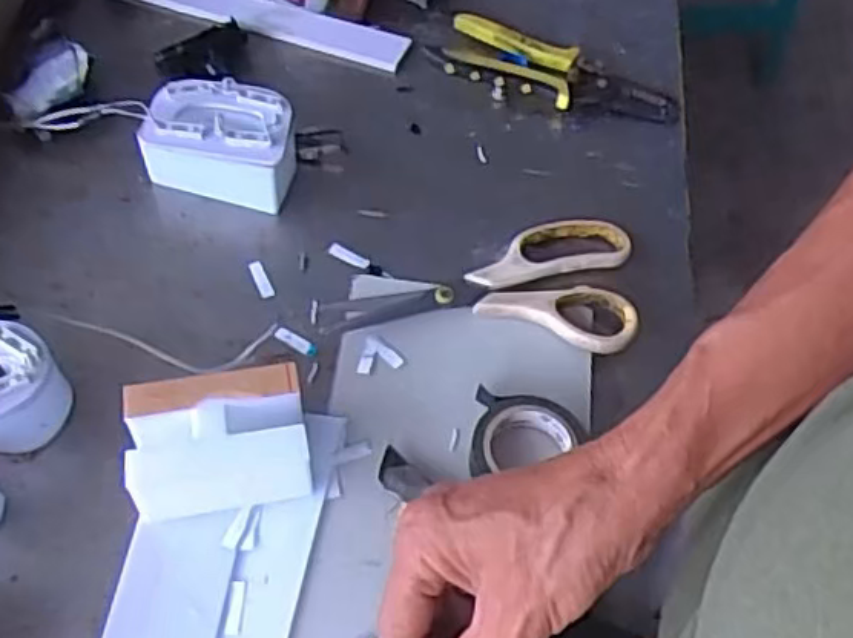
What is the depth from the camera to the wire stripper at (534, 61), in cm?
62.2
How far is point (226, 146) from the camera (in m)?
0.527
